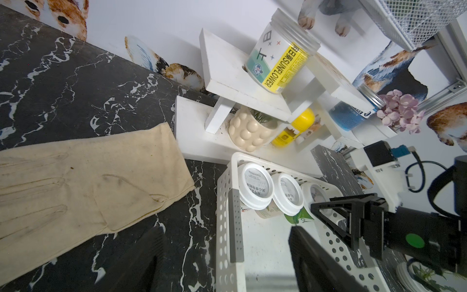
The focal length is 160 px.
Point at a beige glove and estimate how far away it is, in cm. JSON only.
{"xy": [76, 186], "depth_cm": 19.3}
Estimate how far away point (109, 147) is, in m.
0.237
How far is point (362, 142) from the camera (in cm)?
39.6
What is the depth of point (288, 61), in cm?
24.0
